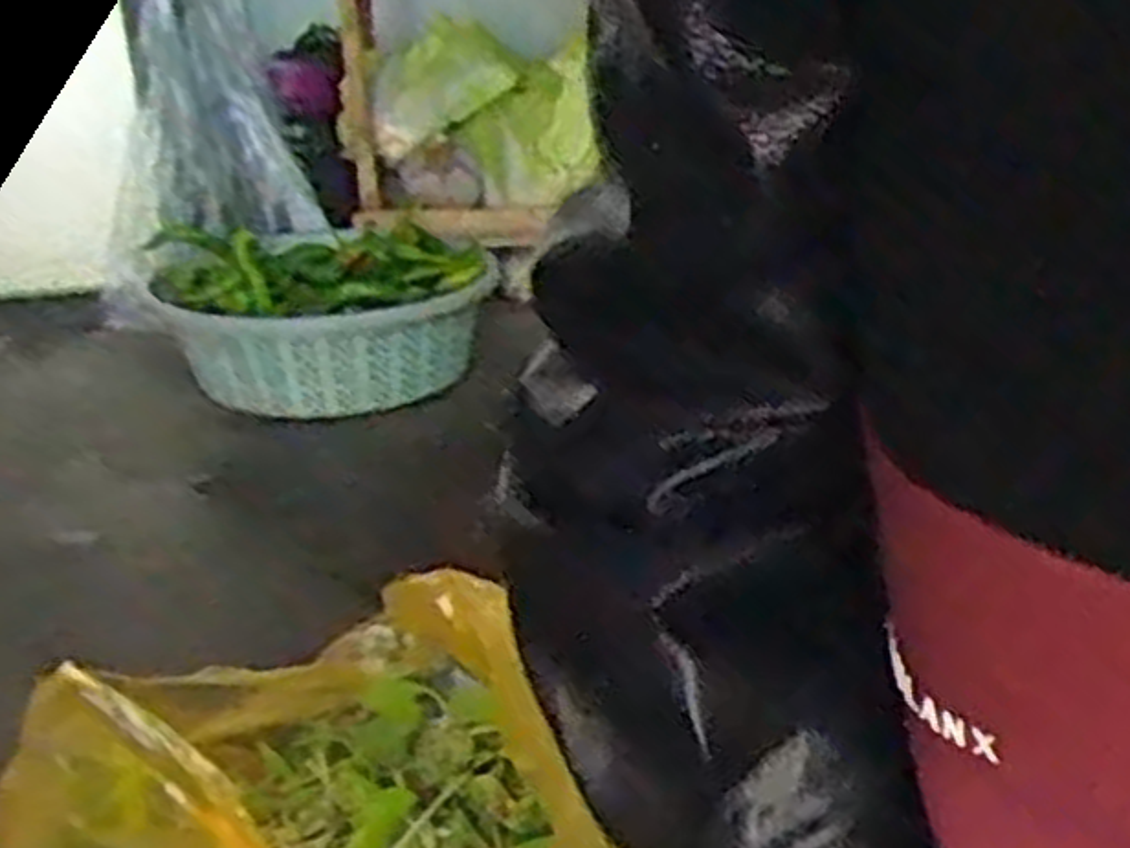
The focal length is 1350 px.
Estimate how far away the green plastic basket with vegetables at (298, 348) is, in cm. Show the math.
Opposite edges: (145, 306), (497, 270)
Actual span ~ 32.9 cm
Span in the image = sqrt((497 - 145)**2 + (306 - 270)**2) = 354 px
Depth = focal length * actual span / span in the image = 1350 * 32.9 / 354 = 125.5 cm
